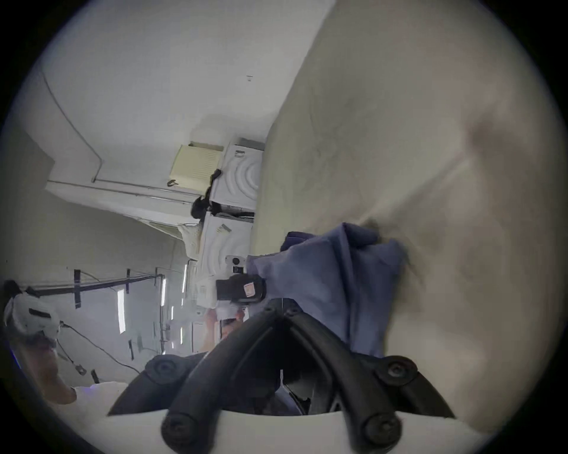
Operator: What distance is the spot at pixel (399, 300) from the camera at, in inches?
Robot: 3.6 inches
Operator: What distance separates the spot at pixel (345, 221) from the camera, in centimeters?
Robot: 17.5 centimeters
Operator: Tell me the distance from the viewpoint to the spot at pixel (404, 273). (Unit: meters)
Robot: 0.093 meters
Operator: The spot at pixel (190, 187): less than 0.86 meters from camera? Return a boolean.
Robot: false
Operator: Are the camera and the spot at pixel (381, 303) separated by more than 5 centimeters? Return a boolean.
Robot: true
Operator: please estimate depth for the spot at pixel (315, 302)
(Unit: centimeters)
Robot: 12.0 centimeters
